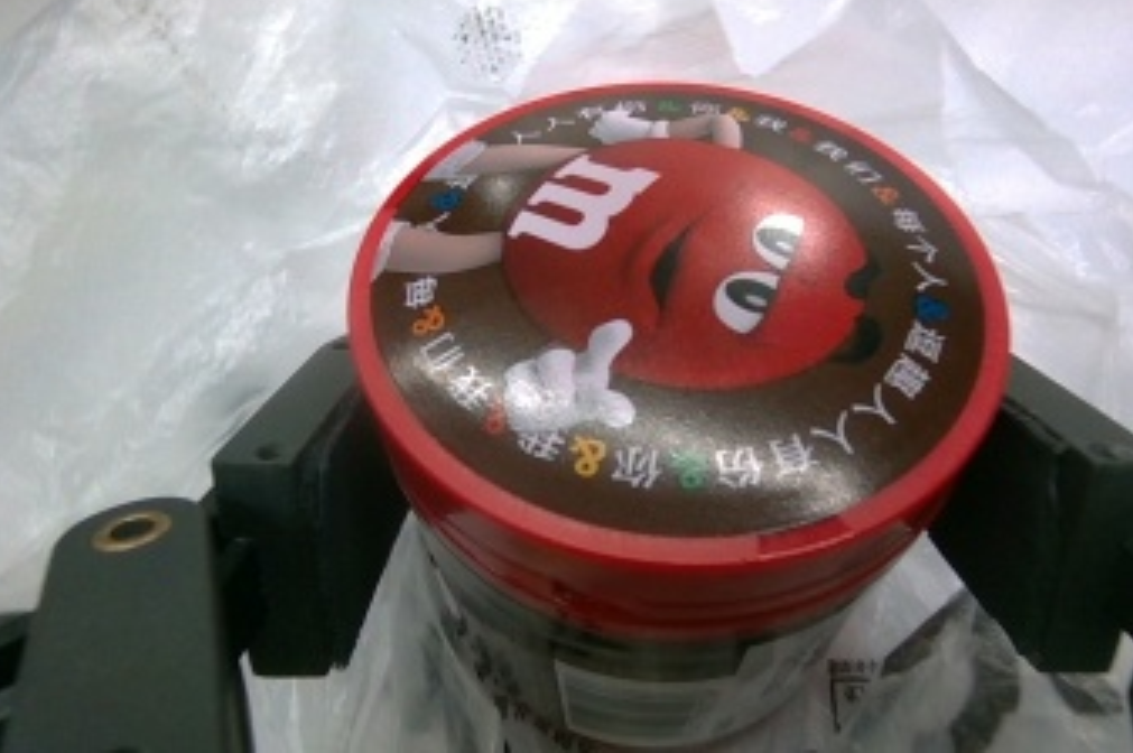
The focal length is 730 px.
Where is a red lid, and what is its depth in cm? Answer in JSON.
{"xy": [677, 307], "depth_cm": 7.3}
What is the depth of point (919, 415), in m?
0.066
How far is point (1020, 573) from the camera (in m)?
0.078
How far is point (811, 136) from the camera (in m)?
0.091
